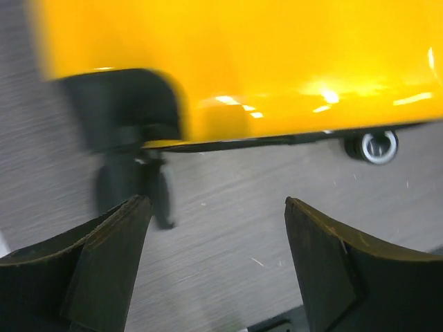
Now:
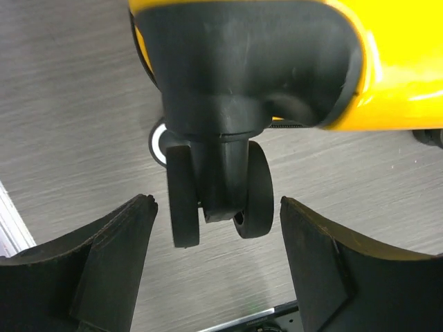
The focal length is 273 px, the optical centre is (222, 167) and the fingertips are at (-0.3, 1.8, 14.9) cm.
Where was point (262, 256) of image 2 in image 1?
[228, 276]
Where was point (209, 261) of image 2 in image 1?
[178, 283]
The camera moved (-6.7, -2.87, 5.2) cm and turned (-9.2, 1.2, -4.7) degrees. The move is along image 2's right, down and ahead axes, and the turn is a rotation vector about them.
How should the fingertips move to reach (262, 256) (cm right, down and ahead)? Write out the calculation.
Same point in image 1: (228, 276)
Lens distortion: small
Without the rotation = (228, 276) rotated by (9.2, -1.2, 4.7) degrees = (215, 228)
Shift in x = 215 - 262 = -47 px
Pixels from centre = 215 - 222 = -7 px
Depth = (focal length * move right - pixels from centre * move ahead) / shift = (273 * (-6.7) - (-7) * 5.2) / (-47) = (-1829.1 - (-36.4)) / (-47) = -1792.7 / (-47) = 38.1 cm
Right of the camera: about 5.7 cm
Down from the camera: about 12.6 cm
From the fingertips = (right, down, depth) - fingertips = (5.7, 12.6, 38.1) - (-0.3, 1.8, 14.9) = (6.0, 10.8, 23.2) cm
Would closing now pinch that exact spot? no
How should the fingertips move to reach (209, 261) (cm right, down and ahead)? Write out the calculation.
Same point in image 1: (178, 283)
Lens distortion: small
Without the rotation = (178, 283) rotated by (9.2, -1.2, 4.7) degrees = (167, 231)
Shift in x = 167 - 209 = -42 px
Pixels from centre = 167 - 222 = -55 px
Depth = (focal length * move right - pixels from centre * move ahead) / shift = (273 * (-6.7) - (-55) * 5.2) / (-42) = (-1829.1 - (-286)) / (-42) = -1543.1 / (-42) = 36.7 cm
Right of the camera: about -1.7 cm
Down from the camera: about 12.8 cm
From the fingertips = (right, down, depth) - fingertips = (-1.7, 12.8, 36.7) - (-0.3, 1.8, 14.9) = (-1.4, 11.0, 21.8) cm
Would closing now pinch that exact spot? no
